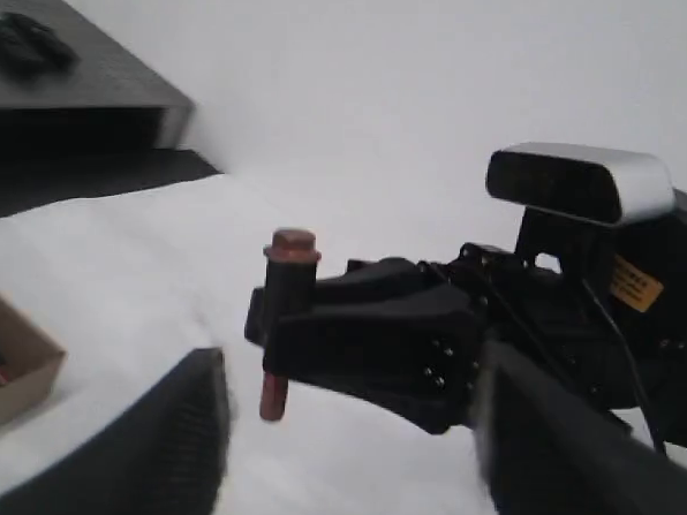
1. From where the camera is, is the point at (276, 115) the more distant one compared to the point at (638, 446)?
yes
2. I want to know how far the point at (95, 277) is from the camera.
The camera's distance to the point at (95, 277) comes out to 50.4 centimeters.
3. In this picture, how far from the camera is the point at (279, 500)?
From where the picture was taken, the point at (279, 500) is about 43.4 centimeters away.
